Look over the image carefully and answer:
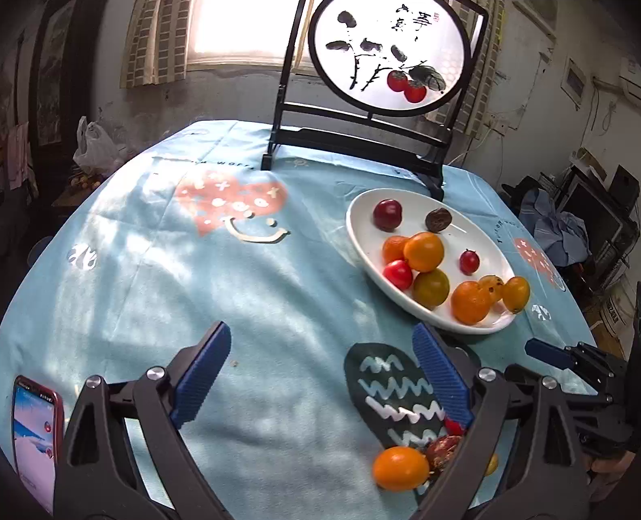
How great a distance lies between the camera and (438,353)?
0.289 feet

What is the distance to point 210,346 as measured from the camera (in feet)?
0.298

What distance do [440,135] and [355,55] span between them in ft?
0.799

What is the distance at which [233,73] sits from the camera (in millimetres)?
786

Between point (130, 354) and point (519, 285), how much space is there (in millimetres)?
382

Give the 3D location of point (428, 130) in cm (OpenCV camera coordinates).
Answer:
(50.4, -60.2, 97.0)

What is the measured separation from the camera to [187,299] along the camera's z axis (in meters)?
0.193

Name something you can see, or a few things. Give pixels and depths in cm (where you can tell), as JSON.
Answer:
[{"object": "round painted screen", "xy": [386, 55], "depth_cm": 32.2}, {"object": "brownish fruit", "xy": [442, 449], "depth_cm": 12.6}, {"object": "red phone", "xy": [36, 434]}]

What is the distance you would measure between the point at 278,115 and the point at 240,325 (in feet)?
1.218

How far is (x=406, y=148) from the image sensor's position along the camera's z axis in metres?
1.032

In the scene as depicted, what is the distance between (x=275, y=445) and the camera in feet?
0.432

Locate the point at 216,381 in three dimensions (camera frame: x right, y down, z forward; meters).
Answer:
(-0.076, 0.089, 0.155)

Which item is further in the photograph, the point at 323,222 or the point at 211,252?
the point at 323,222

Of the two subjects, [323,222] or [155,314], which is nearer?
[155,314]

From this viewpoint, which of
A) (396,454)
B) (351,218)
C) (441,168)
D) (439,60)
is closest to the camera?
(396,454)

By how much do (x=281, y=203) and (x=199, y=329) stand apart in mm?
201

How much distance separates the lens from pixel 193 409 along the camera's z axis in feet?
0.227

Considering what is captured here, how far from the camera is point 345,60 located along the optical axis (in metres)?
0.343
